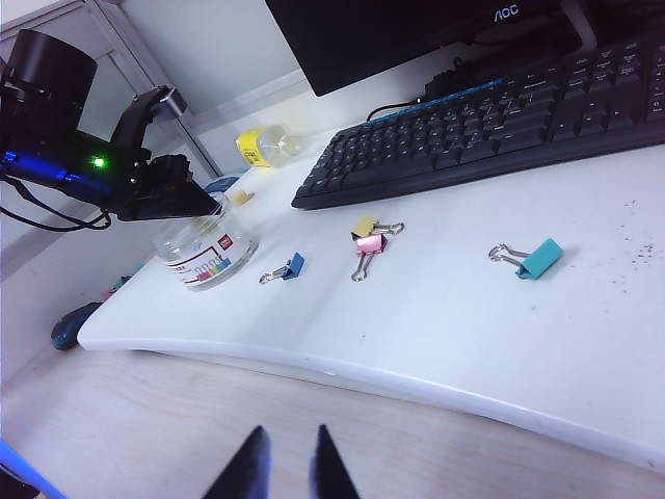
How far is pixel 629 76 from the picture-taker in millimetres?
369

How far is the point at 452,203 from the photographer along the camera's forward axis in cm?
40.3

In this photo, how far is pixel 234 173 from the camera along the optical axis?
0.962 meters

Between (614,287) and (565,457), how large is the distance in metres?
0.093

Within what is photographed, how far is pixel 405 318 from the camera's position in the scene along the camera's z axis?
1.039ft

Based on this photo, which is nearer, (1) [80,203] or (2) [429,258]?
(2) [429,258]

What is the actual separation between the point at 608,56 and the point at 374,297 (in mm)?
291

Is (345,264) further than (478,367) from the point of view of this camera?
Yes

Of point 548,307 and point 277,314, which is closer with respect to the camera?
point 548,307

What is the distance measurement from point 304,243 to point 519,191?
0.214 m

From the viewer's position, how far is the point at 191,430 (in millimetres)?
402

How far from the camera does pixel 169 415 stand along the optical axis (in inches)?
17.10

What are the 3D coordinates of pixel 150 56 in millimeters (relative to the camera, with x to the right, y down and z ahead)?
(-347, -353, 876)

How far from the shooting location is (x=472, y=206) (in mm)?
383

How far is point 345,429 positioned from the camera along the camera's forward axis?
0.327 meters

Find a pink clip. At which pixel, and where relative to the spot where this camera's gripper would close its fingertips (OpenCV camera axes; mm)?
(370,245), offset (36, -39, 305)

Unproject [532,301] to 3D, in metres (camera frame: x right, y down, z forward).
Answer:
(0.112, 0.031, 0.273)

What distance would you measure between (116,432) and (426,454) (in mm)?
318
